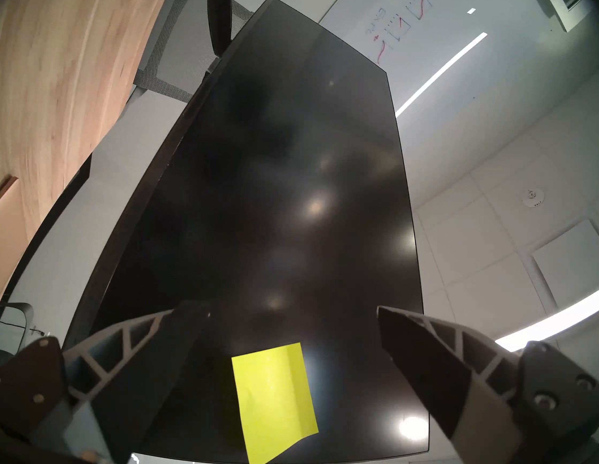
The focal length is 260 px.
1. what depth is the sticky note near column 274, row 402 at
184 mm
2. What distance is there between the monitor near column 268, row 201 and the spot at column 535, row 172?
2381 mm
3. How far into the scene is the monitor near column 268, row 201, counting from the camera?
276 mm
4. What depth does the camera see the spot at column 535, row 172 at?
1736 mm
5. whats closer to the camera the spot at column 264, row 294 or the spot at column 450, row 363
the spot at column 450, row 363
